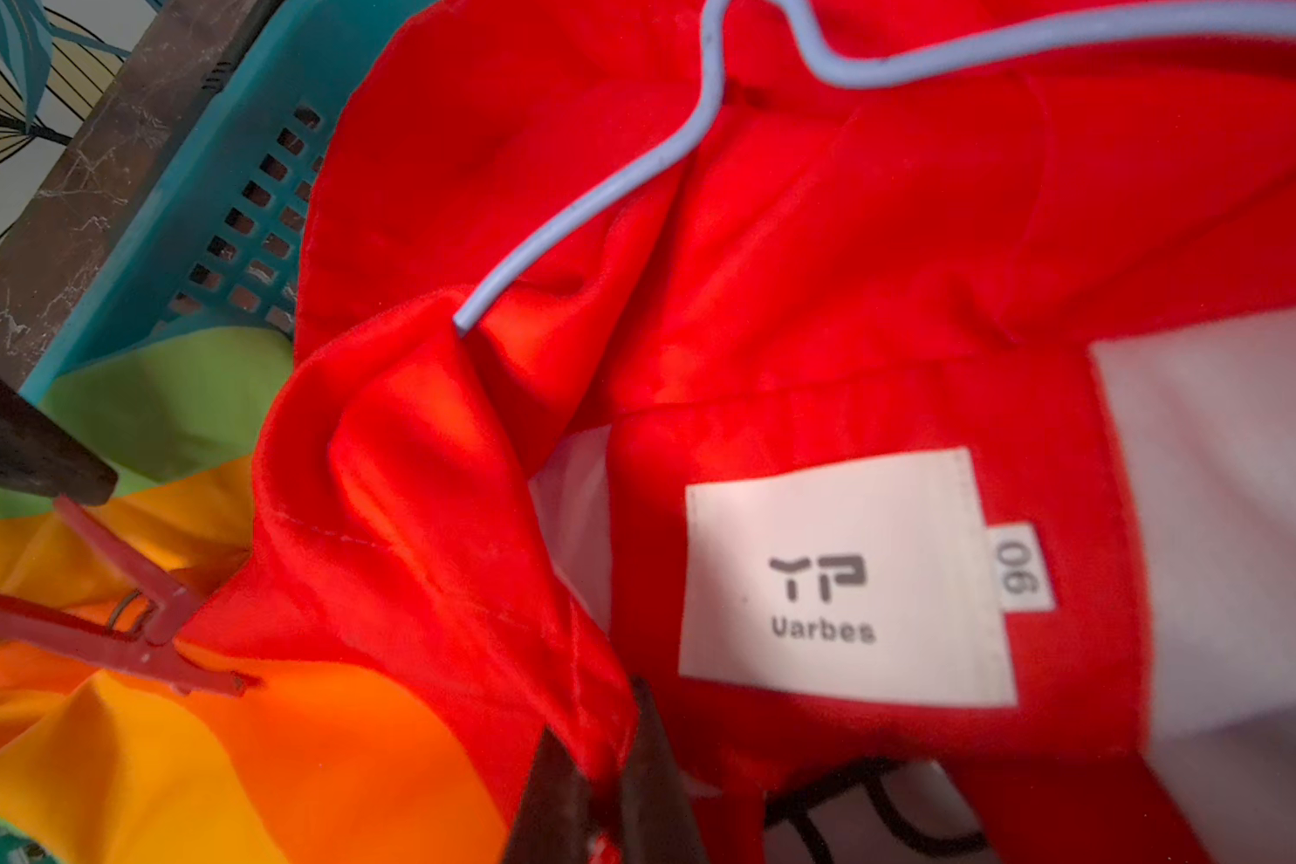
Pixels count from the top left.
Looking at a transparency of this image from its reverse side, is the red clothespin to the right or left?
Right

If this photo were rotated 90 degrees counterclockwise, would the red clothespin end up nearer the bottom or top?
Bottom

